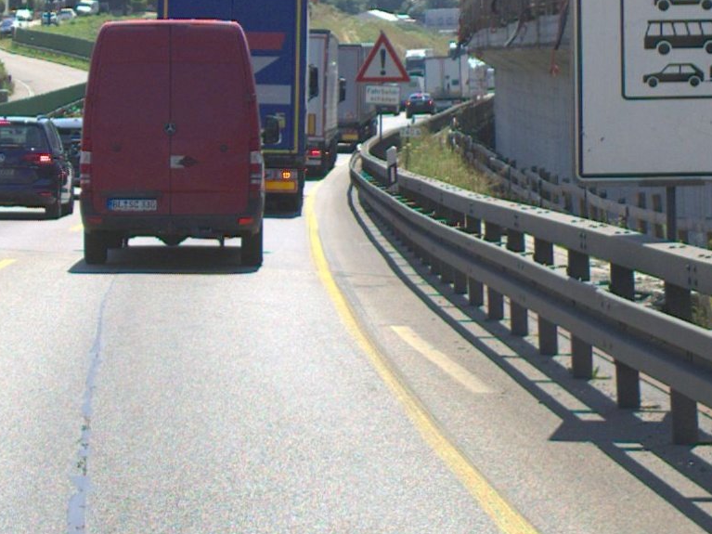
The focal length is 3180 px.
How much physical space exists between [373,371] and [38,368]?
2.13m

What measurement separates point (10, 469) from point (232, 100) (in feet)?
61.9

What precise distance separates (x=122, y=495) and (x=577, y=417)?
457 cm

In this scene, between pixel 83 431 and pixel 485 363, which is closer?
pixel 83 431

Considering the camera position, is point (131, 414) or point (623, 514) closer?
point (623, 514)

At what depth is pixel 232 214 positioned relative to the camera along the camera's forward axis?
33.1 m

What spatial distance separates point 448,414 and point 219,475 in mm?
3215

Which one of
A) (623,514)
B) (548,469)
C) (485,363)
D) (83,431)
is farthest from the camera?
(485,363)

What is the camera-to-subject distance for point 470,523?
1267 cm

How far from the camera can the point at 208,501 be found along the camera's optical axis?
13261mm

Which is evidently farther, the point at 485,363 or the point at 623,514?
the point at 485,363

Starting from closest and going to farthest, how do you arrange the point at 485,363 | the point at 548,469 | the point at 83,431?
the point at 548,469 → the point at 83,431 → the point at 485,363

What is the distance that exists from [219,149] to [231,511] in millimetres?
20327

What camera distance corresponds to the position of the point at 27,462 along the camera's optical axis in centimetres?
1468

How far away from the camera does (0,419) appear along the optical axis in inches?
662

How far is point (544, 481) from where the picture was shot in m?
14.3

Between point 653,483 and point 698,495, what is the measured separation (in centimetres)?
51

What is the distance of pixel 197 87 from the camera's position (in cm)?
3307

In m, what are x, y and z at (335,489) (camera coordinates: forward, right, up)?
(13.75, -0.09, -0.95)

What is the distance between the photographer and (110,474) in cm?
1415

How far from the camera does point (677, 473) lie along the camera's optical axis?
1469 cm

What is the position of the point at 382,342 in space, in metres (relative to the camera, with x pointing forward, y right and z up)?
(22.90, 0.19, -0.53)

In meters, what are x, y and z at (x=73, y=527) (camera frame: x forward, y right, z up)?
(12.41, -1.10, -1.01)
